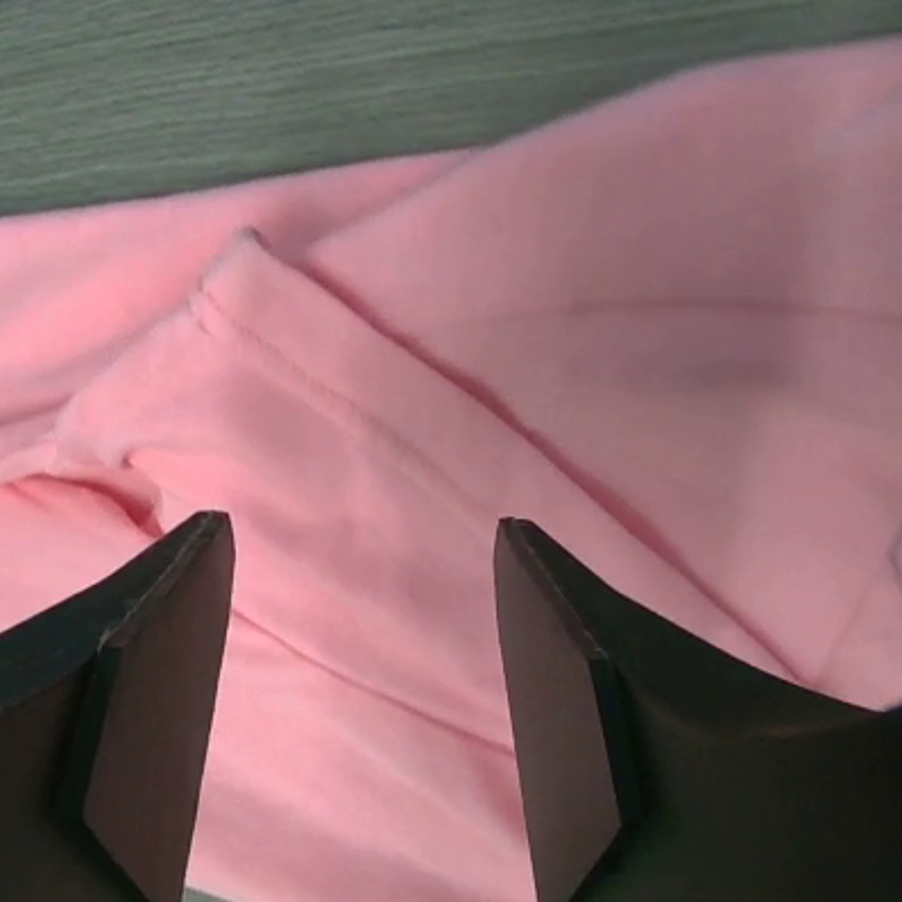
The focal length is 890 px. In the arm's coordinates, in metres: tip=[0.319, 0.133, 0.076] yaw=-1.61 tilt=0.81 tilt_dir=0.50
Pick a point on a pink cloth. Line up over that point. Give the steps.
Pink cloth: pixel (746, 327)
Spot straight below the gripper: (478, 470)
Gap right in the picture ~ 0.052 m
Gap up in the picture ~ 0.033 m
Picture right, in the arm's axes = (cos(yaw), sin(yaw)) = (cos(-1.61), sin(-1.61)) = (-0.039, -0.999)
Picture up, in the arm's axes = (-sin(yaw), cos(yaw)) = (0.999, -0.039)
Move = gap right * picture right + gap up * picture up = 0.052 * (-0.039, -0.999) + 0.033 * (0.999, -0.039) = (0.031, -0.053) m
Target = tip + move = (0.319, 0.133) + (0.031, -0.053) = (0.350, 0.080) m
Length of the move = sqrt(0.031**2 + (-0.053)**2) = 0.061 m
Lined up already (within 0.02 m)? 0.061 >= 0.02, so no
